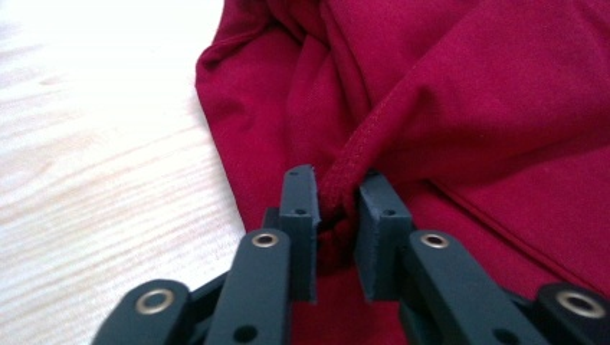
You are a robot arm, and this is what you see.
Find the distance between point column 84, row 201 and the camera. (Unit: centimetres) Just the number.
12.5
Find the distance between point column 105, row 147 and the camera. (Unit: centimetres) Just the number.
14.0
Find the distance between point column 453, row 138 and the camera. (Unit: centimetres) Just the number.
10.0
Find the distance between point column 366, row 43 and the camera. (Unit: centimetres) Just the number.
11.1
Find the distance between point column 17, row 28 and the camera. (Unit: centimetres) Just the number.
19.9
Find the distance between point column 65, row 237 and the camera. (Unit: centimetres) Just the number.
11.6
